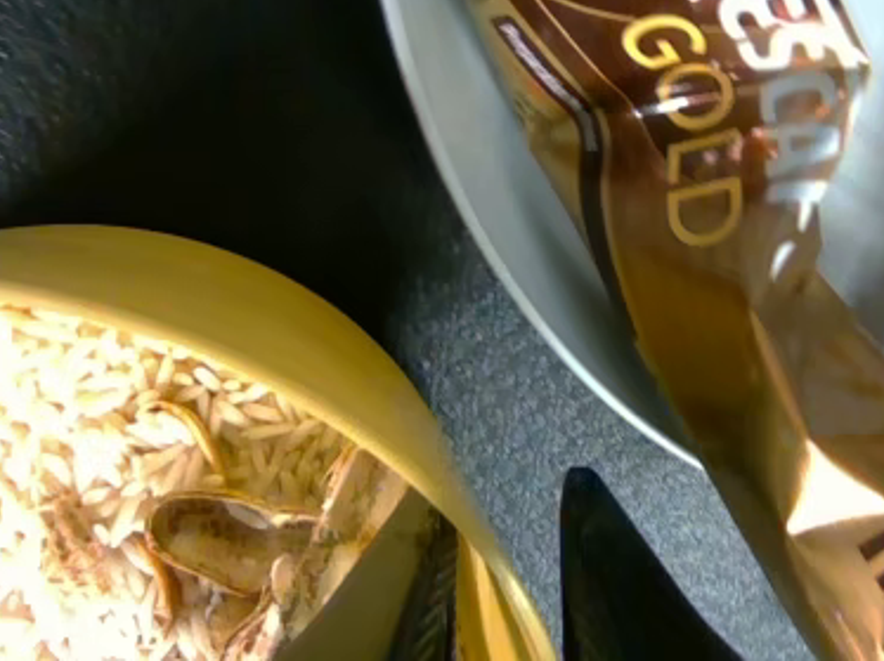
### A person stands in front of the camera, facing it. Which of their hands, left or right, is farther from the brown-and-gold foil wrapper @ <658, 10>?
Right.

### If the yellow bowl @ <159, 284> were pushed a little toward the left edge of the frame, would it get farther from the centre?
Yes.

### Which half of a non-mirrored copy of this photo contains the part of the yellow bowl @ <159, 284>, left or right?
Left.

